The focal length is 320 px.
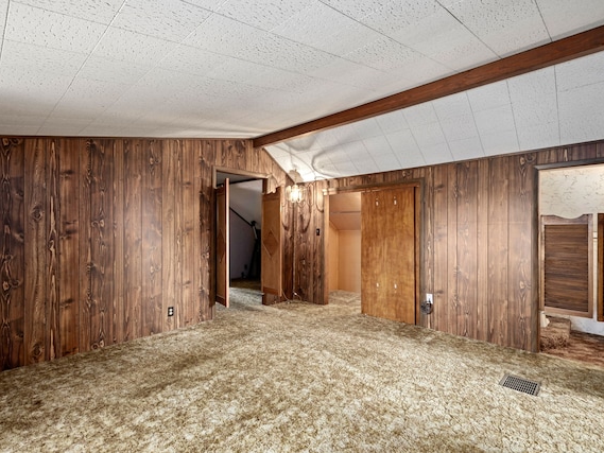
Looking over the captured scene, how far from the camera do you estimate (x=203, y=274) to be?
4266 millimetres

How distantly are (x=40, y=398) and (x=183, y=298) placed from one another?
1.78 m

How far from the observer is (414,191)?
4.22 m

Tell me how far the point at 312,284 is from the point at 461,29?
419cm

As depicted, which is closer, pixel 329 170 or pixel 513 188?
pixel 513 188

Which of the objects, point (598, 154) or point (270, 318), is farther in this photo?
point (270, 318)

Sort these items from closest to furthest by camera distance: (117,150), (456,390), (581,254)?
(456,390)
(117,150)
(581,254)

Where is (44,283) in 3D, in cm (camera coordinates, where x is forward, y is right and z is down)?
(304, -246, 55)

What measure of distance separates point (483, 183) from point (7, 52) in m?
4.04

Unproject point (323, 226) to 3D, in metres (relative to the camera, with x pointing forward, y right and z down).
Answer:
(5.23, 0.34, 0.00)

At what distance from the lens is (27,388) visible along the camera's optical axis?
2498 mm

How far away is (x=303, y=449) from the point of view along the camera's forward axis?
181 cm

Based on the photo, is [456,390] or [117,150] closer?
[456,390]

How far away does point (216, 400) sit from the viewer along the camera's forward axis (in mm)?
2326

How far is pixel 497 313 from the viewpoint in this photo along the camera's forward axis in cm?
351

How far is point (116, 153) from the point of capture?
11.6ft

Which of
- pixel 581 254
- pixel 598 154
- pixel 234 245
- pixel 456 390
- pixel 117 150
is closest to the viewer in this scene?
pixel 456 390

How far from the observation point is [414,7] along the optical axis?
5.12ft

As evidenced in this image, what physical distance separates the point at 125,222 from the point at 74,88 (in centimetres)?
185

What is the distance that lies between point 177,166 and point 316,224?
2.33m

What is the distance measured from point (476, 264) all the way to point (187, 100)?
3.42m

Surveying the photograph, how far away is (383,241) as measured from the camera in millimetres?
4542

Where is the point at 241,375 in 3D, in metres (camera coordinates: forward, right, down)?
(2.73, -0.52, 1.27)
